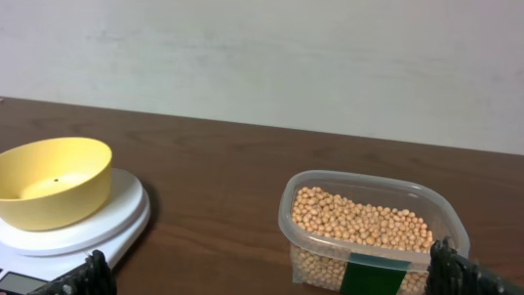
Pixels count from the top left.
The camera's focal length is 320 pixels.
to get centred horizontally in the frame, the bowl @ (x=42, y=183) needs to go right.
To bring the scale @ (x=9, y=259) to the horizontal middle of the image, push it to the right.
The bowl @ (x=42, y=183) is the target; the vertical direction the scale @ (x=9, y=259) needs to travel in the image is up.
